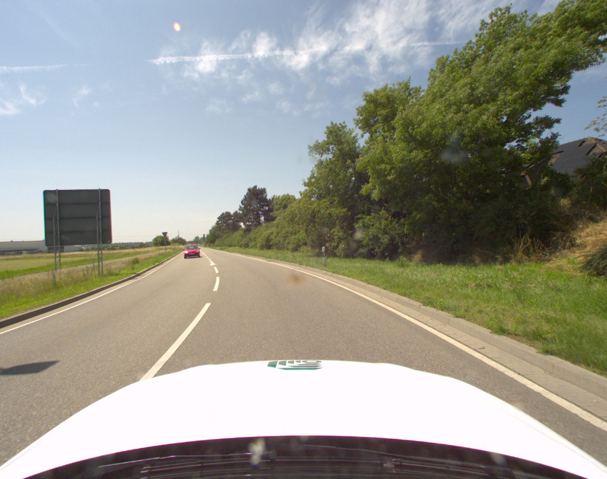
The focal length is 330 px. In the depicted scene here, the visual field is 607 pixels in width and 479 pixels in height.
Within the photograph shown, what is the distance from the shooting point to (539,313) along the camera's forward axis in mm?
5486

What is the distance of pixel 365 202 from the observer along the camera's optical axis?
22691 mm

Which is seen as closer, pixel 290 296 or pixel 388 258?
pixel 290 296

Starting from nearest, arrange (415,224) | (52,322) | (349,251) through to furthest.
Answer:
(52,322), (415,224), (349,251)

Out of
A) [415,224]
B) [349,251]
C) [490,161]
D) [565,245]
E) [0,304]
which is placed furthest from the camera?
[349,251]

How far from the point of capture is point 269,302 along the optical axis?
26.5ft

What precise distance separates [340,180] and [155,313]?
63.6 ft

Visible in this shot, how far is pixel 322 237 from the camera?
90.4ft

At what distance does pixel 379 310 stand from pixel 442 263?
9604 mm

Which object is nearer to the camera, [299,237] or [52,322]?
[52,322]

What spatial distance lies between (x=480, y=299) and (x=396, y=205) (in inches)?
364

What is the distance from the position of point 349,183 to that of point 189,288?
15.7 m

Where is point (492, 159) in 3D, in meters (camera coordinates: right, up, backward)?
(7.39, 3.10, -13.28)

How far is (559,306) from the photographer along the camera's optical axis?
5.98 metres

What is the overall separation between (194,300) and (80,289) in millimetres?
6064

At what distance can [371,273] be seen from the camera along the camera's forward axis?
11.7 m

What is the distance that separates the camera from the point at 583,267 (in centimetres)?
918

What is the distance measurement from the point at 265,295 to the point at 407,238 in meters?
13.5

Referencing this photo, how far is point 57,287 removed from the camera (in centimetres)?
1201

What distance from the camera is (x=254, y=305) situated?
25.0 feet

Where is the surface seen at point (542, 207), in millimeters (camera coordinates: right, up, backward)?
(8478, 1148, -12152)

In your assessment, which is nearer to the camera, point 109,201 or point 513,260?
point 513,260

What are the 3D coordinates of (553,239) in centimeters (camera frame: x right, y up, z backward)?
(868, 0, -1189)
